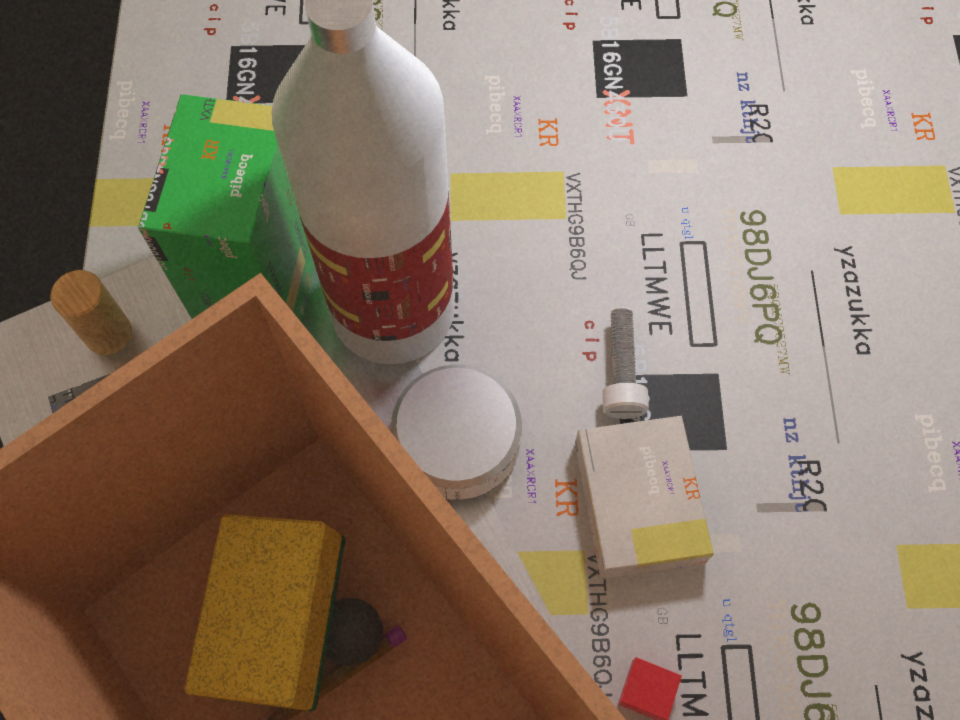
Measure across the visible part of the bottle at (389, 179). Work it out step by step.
Physical span ≈ 8.4 cm
Edges: (290, 185), (447, 176)
Span in the image = √((447 - 290)² + (185 - 176)²) = 157 px
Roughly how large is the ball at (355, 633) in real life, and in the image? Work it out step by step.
Physical span ≈ 3.8 cm
Edges: (350, 665), (361, 600)
Span in the image = √((361 - 350)² + (665 - 600)²) = 66 px
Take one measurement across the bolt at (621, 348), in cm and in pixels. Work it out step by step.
Physical span ≈ 7.7 cm
Edges: (619, 308), (626, 418)
Span in the image = √((626 - 619)² + (418 - 308)²) = 110 px
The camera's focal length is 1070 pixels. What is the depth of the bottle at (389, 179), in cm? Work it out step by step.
Distance from the camera = focal length × physical span / span in the image = 1070 × 8.4 / 157 = 57.2 cm
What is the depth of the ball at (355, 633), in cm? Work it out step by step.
Distance from the camera = focal length × physical span / span in the image = 1070 × 3.8 / 66 = 61.6 cm
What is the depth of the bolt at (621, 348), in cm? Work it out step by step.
Distance from the camera = focal length × physical span / span in the image = 1070 × 7.7 / 110 = 74.9 cm
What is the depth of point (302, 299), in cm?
75.0
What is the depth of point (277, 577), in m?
0.610
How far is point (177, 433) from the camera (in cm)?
57.6
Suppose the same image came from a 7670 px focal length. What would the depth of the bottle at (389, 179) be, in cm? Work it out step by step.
Distance from the camera = focal length × physical span / span in the image = 7670 × 8.4 / 157 = 410.4 cm
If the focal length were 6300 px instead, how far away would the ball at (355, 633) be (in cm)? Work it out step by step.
Distance from the camera = focal length × physical span / span in the image = 6300 × 3.8 / 66 = 362.7 cm
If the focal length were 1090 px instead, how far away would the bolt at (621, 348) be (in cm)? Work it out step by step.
Distance from the camera = focal length × physical span / span in the image = 1090 × 7.7 / 110 = 76.3 cm
